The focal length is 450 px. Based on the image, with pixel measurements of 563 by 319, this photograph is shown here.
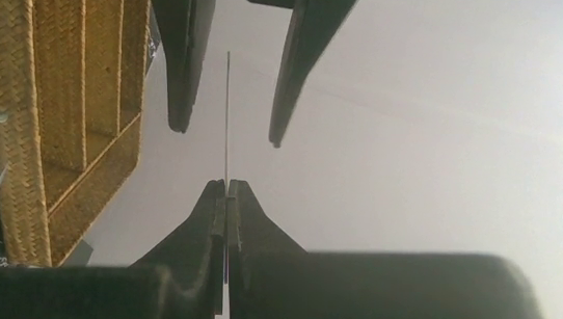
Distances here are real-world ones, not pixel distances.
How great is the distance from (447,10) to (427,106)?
19.8 cm

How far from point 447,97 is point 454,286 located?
0.853 m

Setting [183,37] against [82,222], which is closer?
[183,37]

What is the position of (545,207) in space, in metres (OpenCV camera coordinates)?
(0.429, 0.076, 0.788)

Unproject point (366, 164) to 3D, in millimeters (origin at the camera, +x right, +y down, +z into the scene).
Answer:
(144, 8, 802)

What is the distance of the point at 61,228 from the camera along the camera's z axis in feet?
1.874

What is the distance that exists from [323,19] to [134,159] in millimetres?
609

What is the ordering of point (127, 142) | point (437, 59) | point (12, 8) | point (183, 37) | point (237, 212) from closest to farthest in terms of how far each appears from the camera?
1. point (237, 212)
2. point (183, 37)
3. point (12, 8)
4. point (127, 142)
5. point (437, 59)

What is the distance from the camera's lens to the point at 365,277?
0.035 meters

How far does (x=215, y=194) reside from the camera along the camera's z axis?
0.405 feet

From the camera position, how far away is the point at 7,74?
0.363 m

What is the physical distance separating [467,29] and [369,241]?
1.431 ft

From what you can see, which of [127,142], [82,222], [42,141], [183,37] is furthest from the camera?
[127,142]

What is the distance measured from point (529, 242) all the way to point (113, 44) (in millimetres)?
706

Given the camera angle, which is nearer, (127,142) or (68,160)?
(68,160)

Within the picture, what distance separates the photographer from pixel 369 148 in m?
0.808

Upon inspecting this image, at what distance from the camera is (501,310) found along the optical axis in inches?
1.35

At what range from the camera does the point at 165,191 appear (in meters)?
0.769

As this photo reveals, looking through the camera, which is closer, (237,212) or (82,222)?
(237,212)

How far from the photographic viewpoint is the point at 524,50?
0.849 meters

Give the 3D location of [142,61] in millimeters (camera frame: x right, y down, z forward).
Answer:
(-197, -138, 616)

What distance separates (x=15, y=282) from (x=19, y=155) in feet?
1.468

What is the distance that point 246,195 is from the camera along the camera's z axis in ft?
0.403
